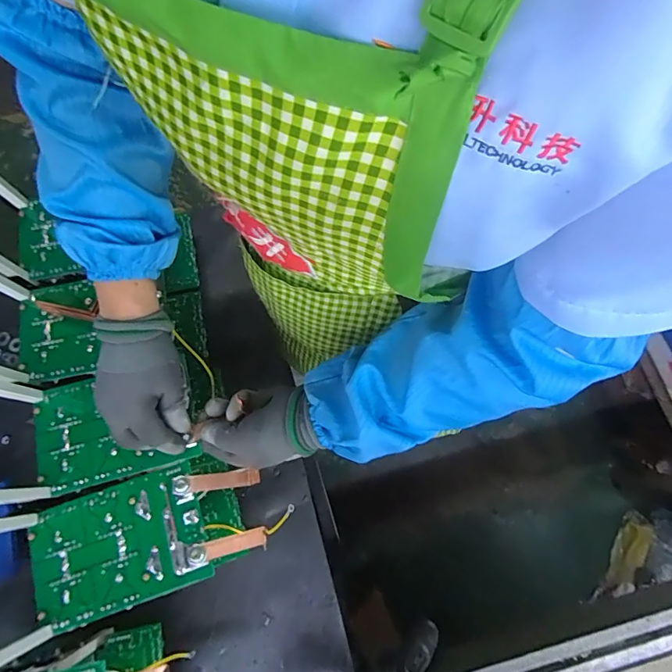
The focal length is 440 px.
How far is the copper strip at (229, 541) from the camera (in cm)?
42.7
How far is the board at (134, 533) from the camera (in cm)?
43.4
